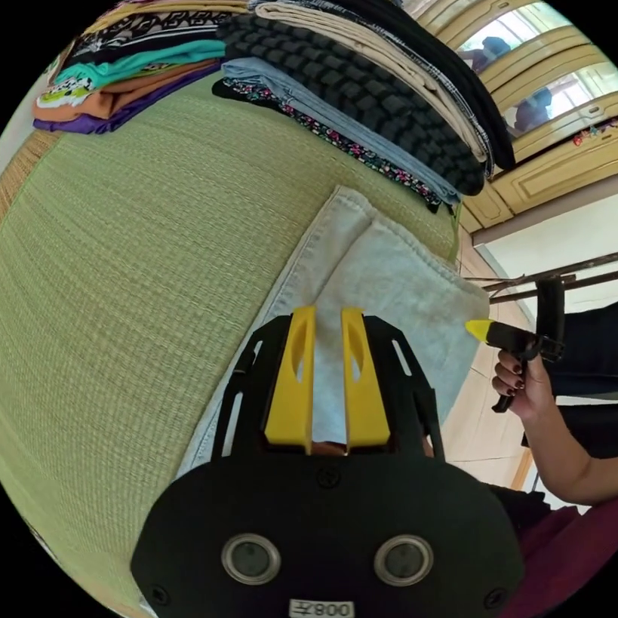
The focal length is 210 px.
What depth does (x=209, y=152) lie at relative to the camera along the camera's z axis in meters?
0.27

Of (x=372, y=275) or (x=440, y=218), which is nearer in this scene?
(x=372, y=275)

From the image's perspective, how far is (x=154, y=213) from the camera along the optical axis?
0.23m

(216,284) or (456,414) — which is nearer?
(216,284)

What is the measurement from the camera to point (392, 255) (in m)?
0.31

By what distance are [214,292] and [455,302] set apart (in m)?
0.39

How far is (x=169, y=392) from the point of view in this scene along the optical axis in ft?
0.69

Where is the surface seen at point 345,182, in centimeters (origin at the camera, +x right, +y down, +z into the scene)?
(6.0, -21.9, 33.0)

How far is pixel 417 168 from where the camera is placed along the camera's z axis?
0.31 m

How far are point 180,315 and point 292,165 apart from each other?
28.1 centimetres

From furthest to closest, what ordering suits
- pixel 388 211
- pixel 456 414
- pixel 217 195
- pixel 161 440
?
pixel 456 414, pixel 388 211, pixel 217 195, pixel 161 440

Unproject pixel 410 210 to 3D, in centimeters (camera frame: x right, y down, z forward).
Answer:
(19.6, -19.6, 36.3)

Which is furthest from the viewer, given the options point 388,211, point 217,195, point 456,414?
point 456,414

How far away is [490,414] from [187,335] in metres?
2.80

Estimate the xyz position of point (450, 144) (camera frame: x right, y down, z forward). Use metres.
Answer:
(0.224, -0.276, 0.237)

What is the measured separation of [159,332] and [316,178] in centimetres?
32.2

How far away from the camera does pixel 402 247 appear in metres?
0.32

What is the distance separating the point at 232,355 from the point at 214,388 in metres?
0.04

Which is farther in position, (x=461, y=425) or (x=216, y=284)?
(x=461, y=425)

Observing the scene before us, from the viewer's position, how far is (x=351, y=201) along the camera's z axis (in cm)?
30.1

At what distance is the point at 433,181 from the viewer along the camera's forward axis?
12.44 inches

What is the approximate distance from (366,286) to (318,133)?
0.31m

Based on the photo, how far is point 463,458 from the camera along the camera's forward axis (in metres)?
1.44
